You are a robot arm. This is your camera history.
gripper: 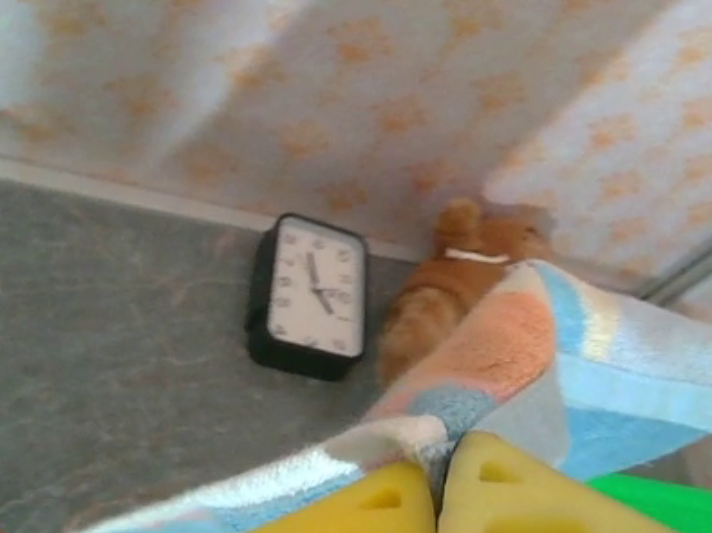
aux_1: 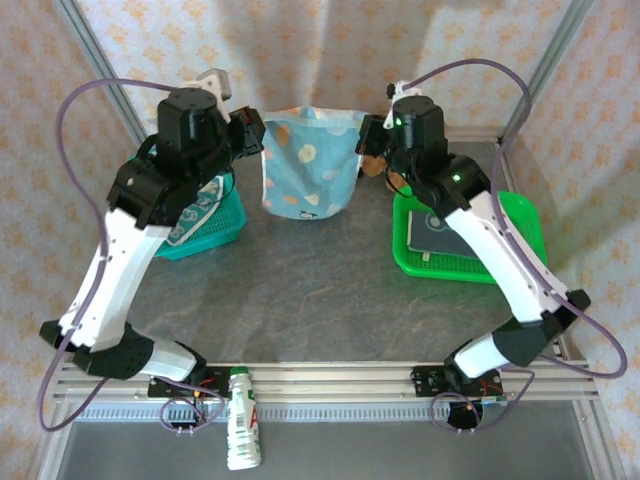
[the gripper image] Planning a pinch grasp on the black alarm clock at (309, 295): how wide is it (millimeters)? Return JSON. {"result_mm": 109}
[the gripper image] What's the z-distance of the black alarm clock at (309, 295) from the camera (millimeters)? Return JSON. {"result_mm": 653}
